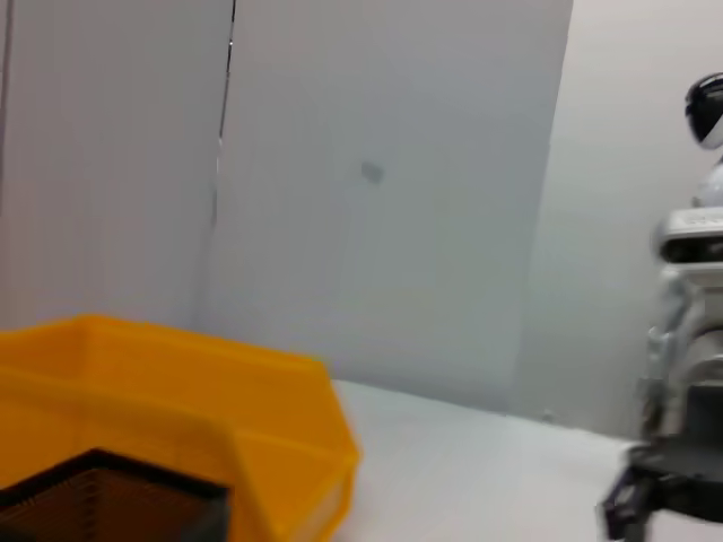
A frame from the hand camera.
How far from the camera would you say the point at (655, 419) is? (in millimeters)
2080mm
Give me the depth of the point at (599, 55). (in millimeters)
2180mm
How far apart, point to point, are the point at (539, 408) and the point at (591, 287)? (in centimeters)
44.5cm
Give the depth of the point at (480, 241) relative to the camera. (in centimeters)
80.6cm
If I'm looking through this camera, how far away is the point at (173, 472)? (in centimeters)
29.6cm
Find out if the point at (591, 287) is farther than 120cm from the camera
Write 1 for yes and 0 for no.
1
